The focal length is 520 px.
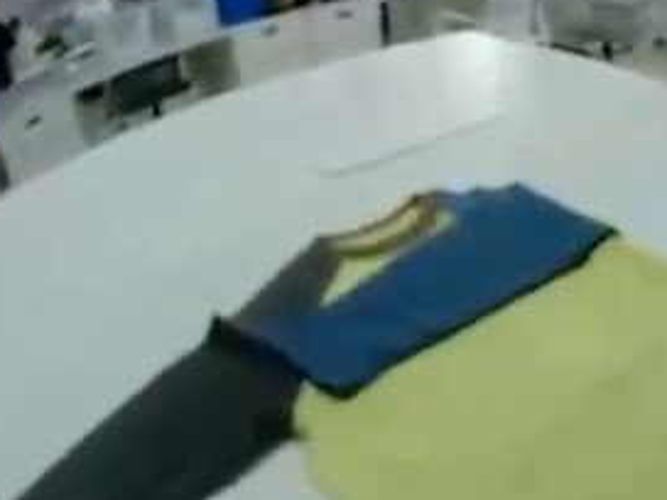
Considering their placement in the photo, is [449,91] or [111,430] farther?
[449,91]

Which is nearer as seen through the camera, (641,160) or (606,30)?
(641,160)

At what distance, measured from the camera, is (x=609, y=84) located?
2.807 feet

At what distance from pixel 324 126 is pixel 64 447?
2.005 ft

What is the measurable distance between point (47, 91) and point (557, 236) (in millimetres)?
2448

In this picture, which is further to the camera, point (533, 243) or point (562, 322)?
point (533, 243)

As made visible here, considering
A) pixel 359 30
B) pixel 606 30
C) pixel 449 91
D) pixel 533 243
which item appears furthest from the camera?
pixel 606 30

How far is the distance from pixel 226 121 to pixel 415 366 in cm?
72.5

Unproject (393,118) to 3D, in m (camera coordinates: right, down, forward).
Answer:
(0.088, -0.207, 0.800)

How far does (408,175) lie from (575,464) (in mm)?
421

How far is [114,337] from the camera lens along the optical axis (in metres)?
0.464

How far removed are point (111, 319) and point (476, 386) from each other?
0.359 meters

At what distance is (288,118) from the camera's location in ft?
2.923

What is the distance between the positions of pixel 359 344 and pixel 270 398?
0.077 m

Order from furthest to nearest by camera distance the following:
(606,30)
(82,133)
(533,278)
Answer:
(606,30)
(82,133)
(533,278)

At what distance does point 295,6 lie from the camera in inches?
97.63

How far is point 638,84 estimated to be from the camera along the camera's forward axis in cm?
85.2

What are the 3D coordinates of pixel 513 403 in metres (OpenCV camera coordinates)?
(0.116, 0.099, 0.312)

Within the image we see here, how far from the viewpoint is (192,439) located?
0.341 metres

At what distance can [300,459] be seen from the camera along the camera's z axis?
312 mm

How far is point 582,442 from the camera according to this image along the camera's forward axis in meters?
0.274

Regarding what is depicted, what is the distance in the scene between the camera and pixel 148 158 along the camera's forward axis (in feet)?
2.865

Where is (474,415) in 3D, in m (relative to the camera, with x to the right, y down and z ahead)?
(0.088, 0.105, 0.311)
